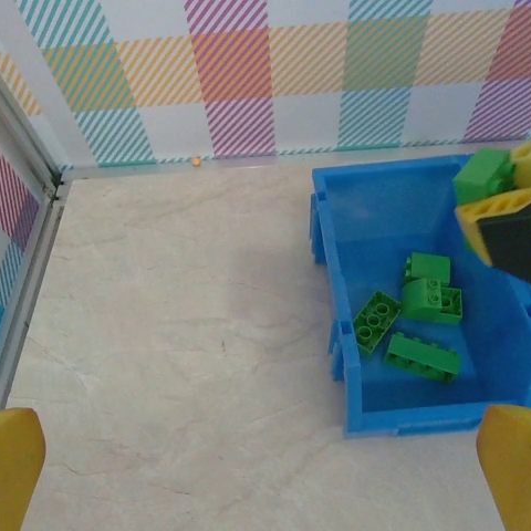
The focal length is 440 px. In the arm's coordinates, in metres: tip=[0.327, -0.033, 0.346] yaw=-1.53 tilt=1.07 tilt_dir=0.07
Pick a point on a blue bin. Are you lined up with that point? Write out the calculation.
Blue bin: pixel (376, 212)
Going straight down, the gripper lands: below the image
Error right in the image ≈ 0.117 m
Error up in the image ≈ 0.292 m
Image right, in the arm's axes = (cos(yaw), sin(yaw)) = (cos(-1.53), sin(-1.53)) = (0.041, -0.999)
Image up, in the arm's axes = (-sin(yaw), cos(yaw)) = (0.999, 0.041)
Move = error right × image right + error up × image up = 0.117 × (0.041, -0.999) + 0.292 × (0.999, 0.041) = (0.297, -0.105) m
Target = tip + move = (0.327, -0.033) + (0.297, -0.105) = (0.624, -0.138) m
Distance to move = √(0.297² + (-0.105)²) = 0.315 m
Lined up (within 0.02 m)? 0.315 ≥ 0.02, so no
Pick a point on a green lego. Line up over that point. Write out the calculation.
Green lego: pixel (425, 360)
Going straight down, the gripper lands: below the image
Error right in the image ≈ 0.139 m
Error up in the image ≈ 0.134 m
Image right, in the arm's axes = (cos(yaw), sin(yaw)) = (cos(-1.53), sin(-1.53)) = (0.041, -0.999)
Image up, in the arm's axes = (-sin(yaw), cos(yaw)) = (0.999, 0.041)
Move = error right × image right + error up × image up = 0.139 × (0.041, -0.999) + 0.134 × (0.999, 0.041) = (0.140, -0.133) m
Target = tip + move = (0.327, -0.033) + (0.140, -0.133) = (0.467, -0.166) m
Distance to move = √(0.140² + (-0.133)²) = 0.193 m
Lined up to begin with (within 0.02 m)? 0.193 ≥ 0.02, so no
